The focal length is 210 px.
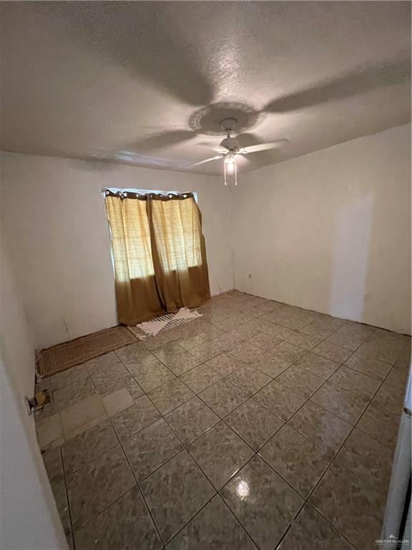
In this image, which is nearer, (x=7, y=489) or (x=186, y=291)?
(x=7, y=489)

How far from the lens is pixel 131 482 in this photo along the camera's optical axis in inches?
45.7

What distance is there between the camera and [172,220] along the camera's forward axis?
322 cm

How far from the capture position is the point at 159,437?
1.40 m

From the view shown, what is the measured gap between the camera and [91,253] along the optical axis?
8.84ft

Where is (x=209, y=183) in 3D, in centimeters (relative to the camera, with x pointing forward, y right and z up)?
(364, 7, 161)

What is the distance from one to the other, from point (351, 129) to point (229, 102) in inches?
57.6

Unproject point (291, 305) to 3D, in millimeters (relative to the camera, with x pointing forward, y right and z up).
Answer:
(3398, 1408, -501)

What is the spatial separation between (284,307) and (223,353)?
1579 mm

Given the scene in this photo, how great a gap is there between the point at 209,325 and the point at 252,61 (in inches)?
103

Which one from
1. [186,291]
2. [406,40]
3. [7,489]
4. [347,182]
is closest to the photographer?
[7,489]

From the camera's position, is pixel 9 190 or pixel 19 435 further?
pixel 9 190

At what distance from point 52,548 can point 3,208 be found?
2642mm

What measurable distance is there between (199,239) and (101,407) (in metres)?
2.64

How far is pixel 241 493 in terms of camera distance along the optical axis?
1.08m

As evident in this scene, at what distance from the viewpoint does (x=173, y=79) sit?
124 cm

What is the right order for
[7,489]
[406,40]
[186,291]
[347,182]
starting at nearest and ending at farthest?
[7,489] → [406,40] → [347,182] → [186,291]

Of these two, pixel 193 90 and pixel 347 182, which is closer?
pixel 193 90

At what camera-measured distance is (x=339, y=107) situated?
166 centimetres

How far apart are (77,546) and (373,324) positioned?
321 centimetres

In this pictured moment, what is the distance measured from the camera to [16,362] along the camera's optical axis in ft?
4.90

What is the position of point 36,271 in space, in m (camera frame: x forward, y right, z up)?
(2.36, -1.93, 0.04)

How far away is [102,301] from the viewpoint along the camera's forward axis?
285 centimetres
